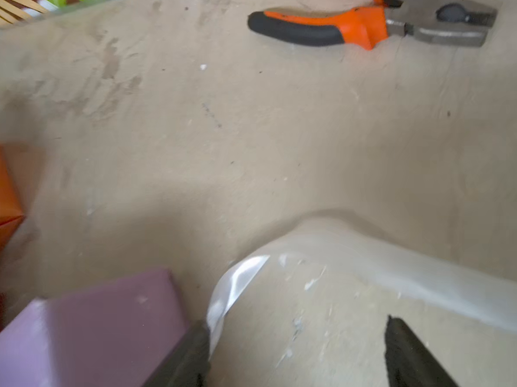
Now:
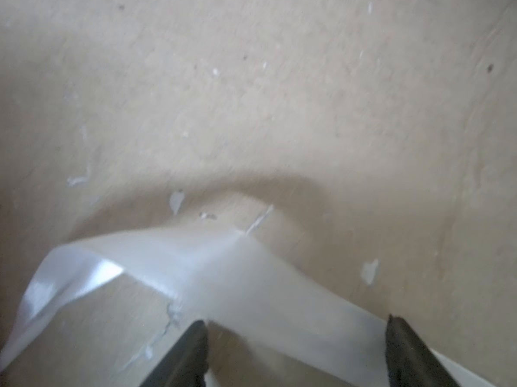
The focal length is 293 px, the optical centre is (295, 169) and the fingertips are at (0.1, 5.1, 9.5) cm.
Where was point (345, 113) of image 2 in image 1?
[363, 175]
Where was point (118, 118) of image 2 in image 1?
[243, 221]
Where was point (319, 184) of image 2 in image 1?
[360, 218]
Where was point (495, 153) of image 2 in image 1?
[470, 166]
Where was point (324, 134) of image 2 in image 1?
[355, 192]
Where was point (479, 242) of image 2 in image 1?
[478, 229]
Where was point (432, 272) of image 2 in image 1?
[451, 260]
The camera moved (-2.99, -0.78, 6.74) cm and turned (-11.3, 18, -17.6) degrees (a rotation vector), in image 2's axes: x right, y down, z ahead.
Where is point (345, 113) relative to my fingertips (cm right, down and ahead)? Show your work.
Same point in image 1: (363, 175)
Lens distortion: small
With the camera's turn undone = (363, 175) rotated by (11.3, -18, 17.6) degrees = (275, 124)
Shift in x = 275 − 345 = -70 px
Pixels from centre = 275 − 295 = -20 px
Depth = (focal length × move right − pixels from centre × move ahead) ÷ shift = (293 × (-2.99) − (-20) × 6.74) ÷ (-70) = (-876.07 − (-134.8)) ÷ (-70) = -741.27 ÷ (-70) = 10.6 cm
Right of the camera = (x − centre x) × depth ÷ focal length = (345 − 295) × 10.6 ÷ 293 = 1.8 cm
Down from the camera = (y − centre y) × depth ÷ focal length = (113 − 169) × 10.6 ÷ 293 = -2.0 cm
From the fingertips = (right, down, depth) − fingertips = (1.8, -2.0, 10.6) − (0.1, 5.1, 9.5) = (1.7, -7.1, 1.1) cm
Would closing now pinch that exact spot? no
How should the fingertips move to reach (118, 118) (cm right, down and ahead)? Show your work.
Same point in image 1: (243, 221)
Lens distortion: small, but non-square pixels can throw off triangulation
Estimated depth ≈ 10.7 cm
Right of the camera = (x − centre x) × depth ÷ focal length = (118 − 295) × 10.7 ÷ 293 = -6.5 cm
Down from the camera = (y − centre y) × depth ÷ focal length = (118 − 169) × 10.7 ÷ 293 = -1.9 cm
From the fingertips = (right, down, depth) − fingertips = (-6.5, -1.9, 10.7) − (0.1, 5.1, 9.5) = (-6.6, -7.0, 1.2) cm
Would closing now pinch that exact spot? no
